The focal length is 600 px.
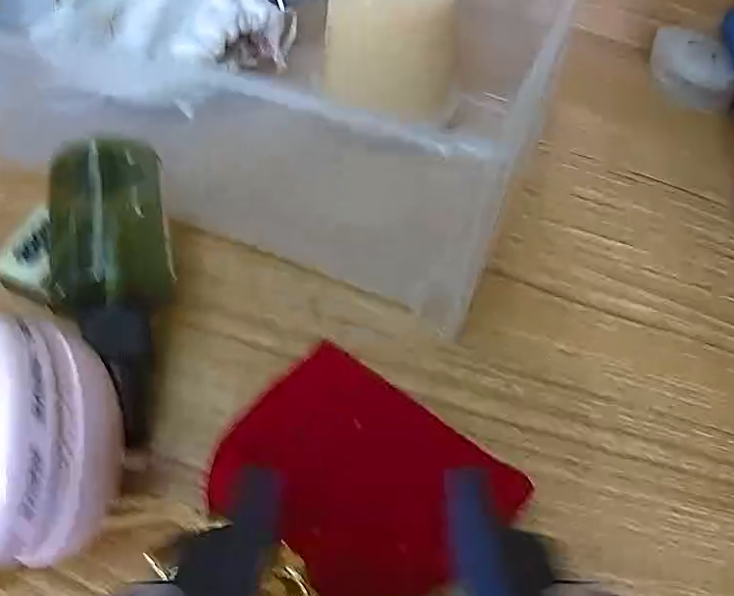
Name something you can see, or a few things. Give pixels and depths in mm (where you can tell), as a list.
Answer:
- pink round case (24,450): 106 mm
- red pouch (358,430)
- dark green bottle (113,224): 167 mm

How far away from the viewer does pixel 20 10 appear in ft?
0.81

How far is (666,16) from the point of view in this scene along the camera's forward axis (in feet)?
1.13

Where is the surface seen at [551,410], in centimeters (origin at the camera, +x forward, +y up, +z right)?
(18.6, -3.6, 5.9)

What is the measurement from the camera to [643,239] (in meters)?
0.24

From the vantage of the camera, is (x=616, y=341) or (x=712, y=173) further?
(x=712, y=173)

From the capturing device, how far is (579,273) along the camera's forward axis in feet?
0.74

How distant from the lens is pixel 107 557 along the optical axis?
0.470 ft

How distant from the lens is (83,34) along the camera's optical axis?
0.25 meters

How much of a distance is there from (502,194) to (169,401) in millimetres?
115

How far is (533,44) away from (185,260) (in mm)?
189

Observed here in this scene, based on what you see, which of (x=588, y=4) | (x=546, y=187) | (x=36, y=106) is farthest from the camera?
(x=588, y=4)

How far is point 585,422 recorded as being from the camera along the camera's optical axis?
18.3 cm

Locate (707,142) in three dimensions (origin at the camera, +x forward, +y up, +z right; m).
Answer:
(0.303, 0.093, 0.197)

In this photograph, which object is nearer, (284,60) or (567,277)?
(567,277)

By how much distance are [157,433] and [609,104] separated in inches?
11.41

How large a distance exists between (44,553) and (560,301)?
18.6 centimetres

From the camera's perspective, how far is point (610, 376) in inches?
7.70
